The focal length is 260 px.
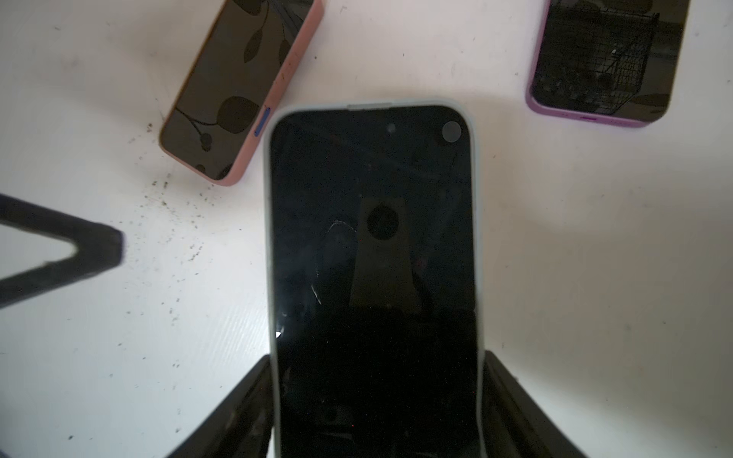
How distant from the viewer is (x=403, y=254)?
0.090 meters

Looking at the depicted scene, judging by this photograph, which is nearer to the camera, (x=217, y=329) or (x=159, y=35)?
(x=217, y=329)

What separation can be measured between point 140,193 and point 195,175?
5.1 centimetres

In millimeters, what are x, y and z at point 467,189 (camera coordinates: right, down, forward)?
(31, -11, 89)

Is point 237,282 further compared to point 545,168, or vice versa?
point 237,282

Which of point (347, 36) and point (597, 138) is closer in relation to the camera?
point (597, 138)

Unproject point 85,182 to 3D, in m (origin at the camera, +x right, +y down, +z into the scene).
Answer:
(-0.243, -0.032, 0.215)

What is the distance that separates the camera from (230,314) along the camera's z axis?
7.08 inches

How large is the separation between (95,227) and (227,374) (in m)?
0.117

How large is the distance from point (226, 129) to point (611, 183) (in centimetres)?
25.0

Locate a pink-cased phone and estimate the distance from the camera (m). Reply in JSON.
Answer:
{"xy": [241, 91], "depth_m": 0.186}

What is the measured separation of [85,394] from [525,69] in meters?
0.378

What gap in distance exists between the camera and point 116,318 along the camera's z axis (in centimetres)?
19.5

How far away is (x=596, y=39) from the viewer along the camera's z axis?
15.1cm

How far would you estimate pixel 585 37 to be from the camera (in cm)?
15.2

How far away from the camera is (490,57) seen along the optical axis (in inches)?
6.57

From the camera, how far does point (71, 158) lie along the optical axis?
0.721ft

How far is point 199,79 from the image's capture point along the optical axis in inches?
7.61
